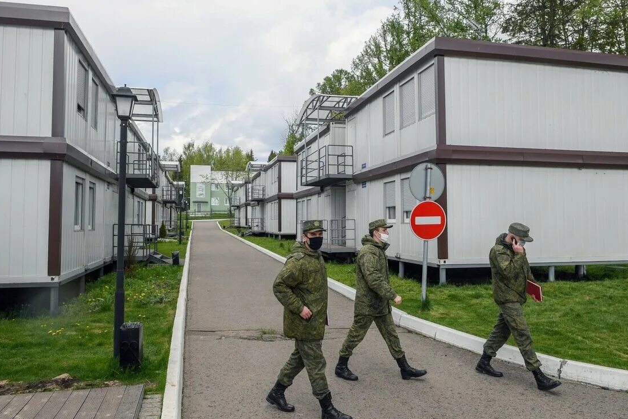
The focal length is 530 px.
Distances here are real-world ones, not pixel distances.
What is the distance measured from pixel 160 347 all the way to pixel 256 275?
822 cm

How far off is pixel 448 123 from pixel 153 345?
8514 mm

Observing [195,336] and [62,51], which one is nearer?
[195,336]

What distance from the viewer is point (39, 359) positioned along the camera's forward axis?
6.38m

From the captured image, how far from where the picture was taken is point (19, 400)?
4950 millimetres

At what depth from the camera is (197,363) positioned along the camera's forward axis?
655 cm

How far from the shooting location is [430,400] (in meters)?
5.27

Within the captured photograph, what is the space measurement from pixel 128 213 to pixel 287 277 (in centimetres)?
1628

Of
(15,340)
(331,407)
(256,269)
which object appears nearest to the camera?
(331,407)

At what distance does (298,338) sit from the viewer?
4677 millimetres

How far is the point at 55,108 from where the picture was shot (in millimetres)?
9692

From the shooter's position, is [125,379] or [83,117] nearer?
[125,379]

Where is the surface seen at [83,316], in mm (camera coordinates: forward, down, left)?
(9244, 1875, 4060)

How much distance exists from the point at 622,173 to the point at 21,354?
1412 cm

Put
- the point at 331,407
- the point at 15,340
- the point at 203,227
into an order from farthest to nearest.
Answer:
the point at 203,227, the point at 15,340, the point at 331,407

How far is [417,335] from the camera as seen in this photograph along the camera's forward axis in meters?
8.09

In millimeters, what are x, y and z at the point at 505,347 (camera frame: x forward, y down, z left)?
(6793, 1767, -2463)

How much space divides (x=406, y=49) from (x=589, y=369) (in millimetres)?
32894

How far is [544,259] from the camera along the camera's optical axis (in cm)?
1295

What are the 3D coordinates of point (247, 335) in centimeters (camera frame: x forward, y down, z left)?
(807, 192, 101)

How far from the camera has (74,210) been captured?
10969 millimetres

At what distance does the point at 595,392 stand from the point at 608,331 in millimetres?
2725

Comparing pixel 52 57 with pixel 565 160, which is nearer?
pixel 52 57
